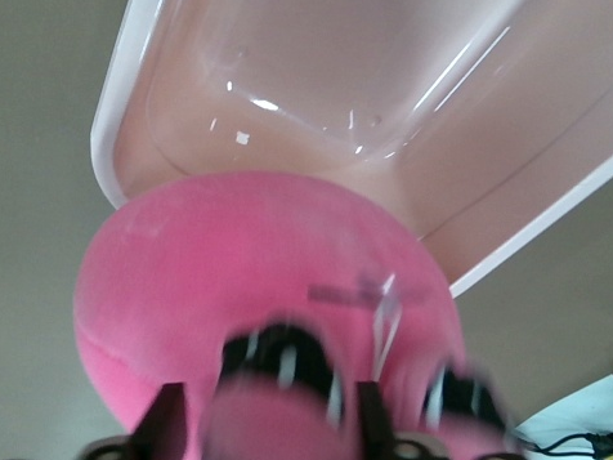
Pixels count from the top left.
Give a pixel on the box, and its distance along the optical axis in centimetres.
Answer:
(x=314, y=28), 34.1cm
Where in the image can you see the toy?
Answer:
(x=237, y=262)
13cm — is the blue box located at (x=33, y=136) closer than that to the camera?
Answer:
not in the image
